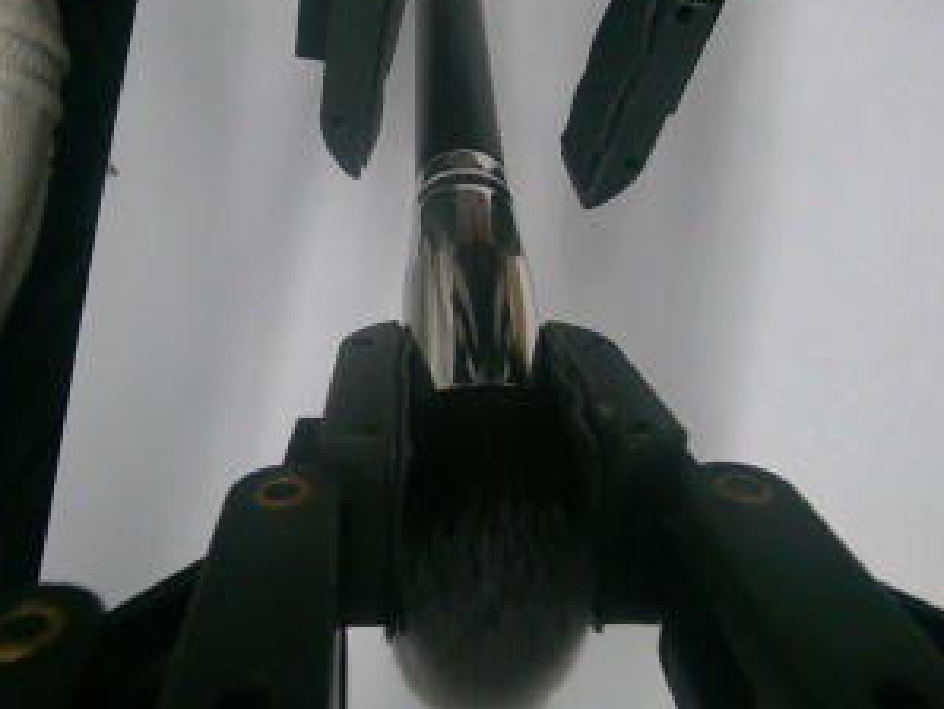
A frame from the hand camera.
The shiny metal ferrule @ (467,280) measures 0.6 in across.
The z-distance from the camera to the shiny metal ferrule @ (467,280) is 3.4 in.
